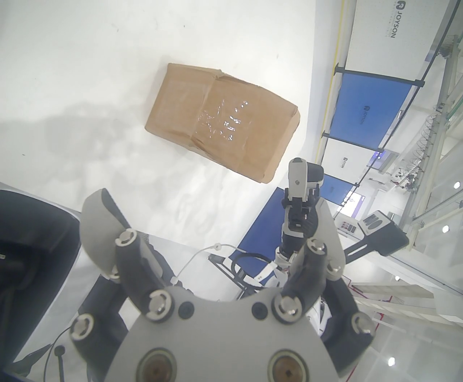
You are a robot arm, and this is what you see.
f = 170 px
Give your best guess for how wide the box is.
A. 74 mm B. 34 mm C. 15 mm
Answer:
A.
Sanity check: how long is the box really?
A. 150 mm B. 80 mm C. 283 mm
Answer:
A.
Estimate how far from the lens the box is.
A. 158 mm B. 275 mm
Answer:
A.
